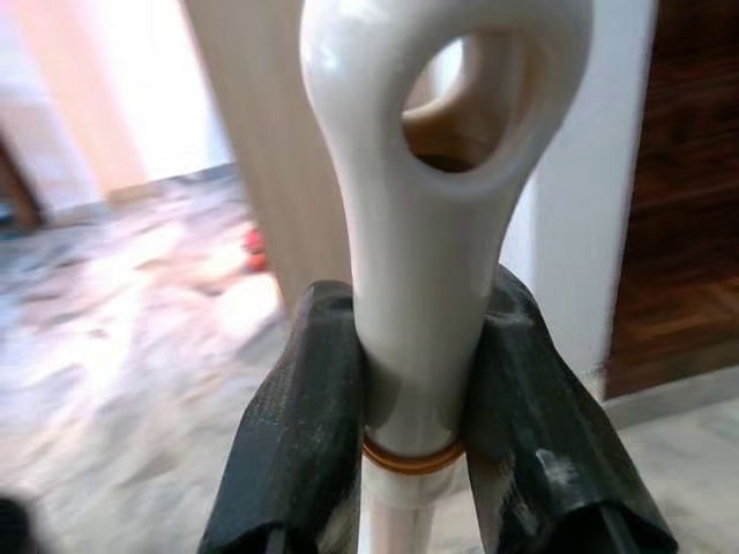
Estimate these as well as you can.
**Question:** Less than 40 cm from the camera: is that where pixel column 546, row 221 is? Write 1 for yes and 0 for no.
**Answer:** 0

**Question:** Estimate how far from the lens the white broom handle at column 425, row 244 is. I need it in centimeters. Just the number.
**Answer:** 6.0

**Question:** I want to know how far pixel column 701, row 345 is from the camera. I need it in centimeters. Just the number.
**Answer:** 84.7

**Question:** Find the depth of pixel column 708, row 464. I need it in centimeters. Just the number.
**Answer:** 84.5

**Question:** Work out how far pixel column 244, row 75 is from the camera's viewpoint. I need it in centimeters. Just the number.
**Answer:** 92.2

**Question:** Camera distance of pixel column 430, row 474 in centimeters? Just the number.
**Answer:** 8.8

